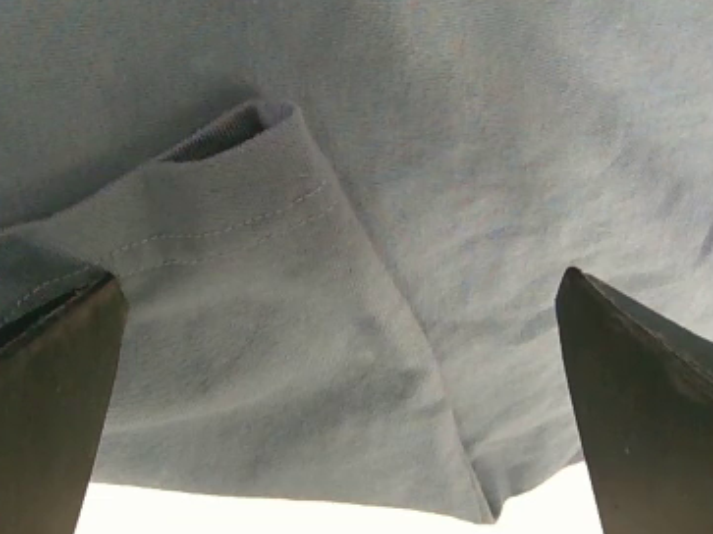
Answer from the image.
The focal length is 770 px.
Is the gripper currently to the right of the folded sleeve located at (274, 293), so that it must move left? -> yes
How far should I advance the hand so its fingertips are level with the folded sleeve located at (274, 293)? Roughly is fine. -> 1cm
